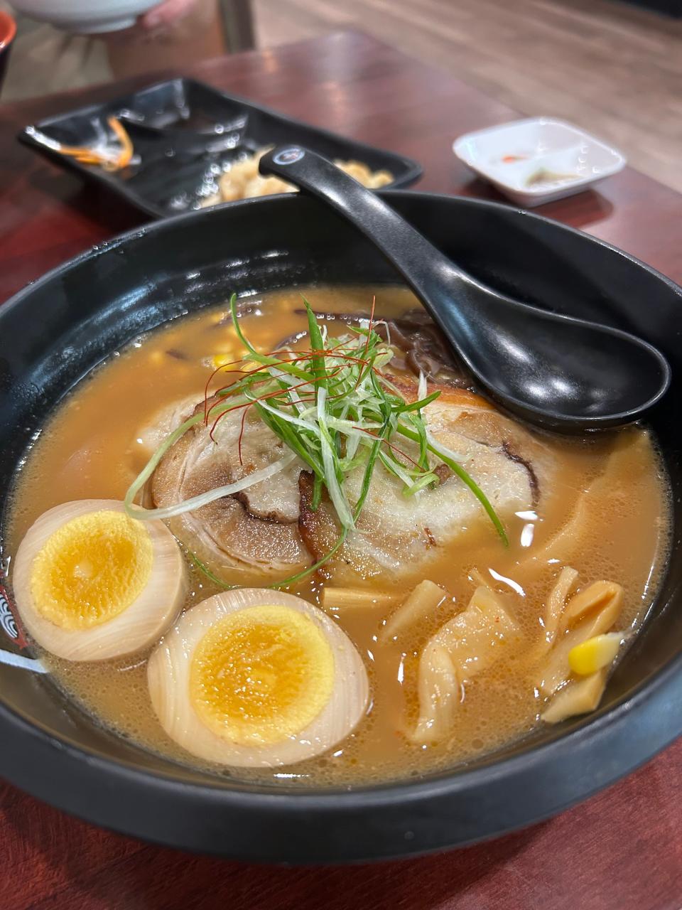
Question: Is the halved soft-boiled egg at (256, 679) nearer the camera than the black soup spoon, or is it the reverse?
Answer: Closer: the halved soft-boiled egg

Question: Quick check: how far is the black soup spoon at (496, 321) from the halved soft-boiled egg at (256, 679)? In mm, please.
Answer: It comes to 145 mm.

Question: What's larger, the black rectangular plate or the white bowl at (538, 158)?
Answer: It's the black rectangular plate.

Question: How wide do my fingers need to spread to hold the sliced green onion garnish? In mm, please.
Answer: Maybe 83 mm.

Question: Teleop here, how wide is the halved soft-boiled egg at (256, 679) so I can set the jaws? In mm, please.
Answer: 43 mm

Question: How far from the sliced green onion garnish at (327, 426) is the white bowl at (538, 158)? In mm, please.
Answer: About 236 mm.

